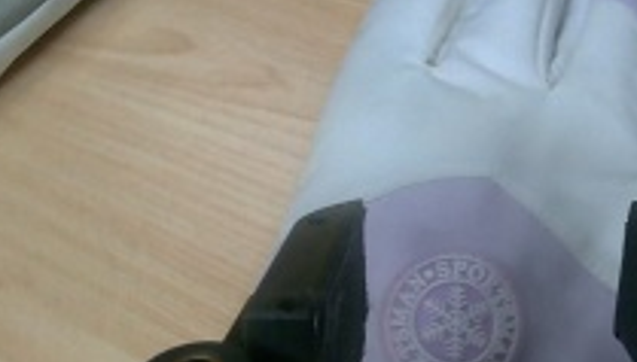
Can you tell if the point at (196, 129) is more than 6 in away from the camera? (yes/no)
yes
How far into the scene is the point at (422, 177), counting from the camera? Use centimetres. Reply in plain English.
In camera coordinates, the point at (422, 177) has a depth of 14.2 cm.
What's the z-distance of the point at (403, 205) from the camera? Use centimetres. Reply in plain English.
The distance between the lens and the point at (403, 205) is 13.8 cm.
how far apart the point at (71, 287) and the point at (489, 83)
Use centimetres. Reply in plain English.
In the real scene, the point at (71, 287) and the point at (489, 83) are separated by 13.0 cm, point to point.
